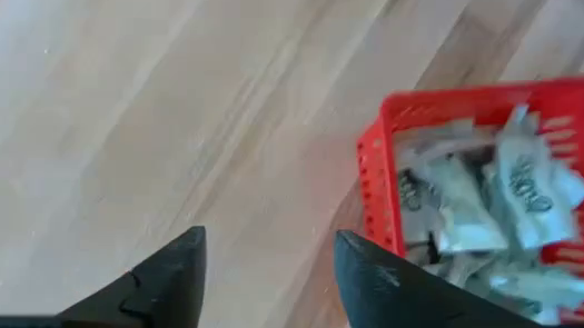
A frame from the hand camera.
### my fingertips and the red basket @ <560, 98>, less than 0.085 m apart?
no

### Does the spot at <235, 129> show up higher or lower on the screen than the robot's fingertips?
higher

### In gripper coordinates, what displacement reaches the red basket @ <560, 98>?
right: 0.153 m / up: 0.035 m / forward: 0.092 m

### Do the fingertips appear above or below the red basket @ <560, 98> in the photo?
below

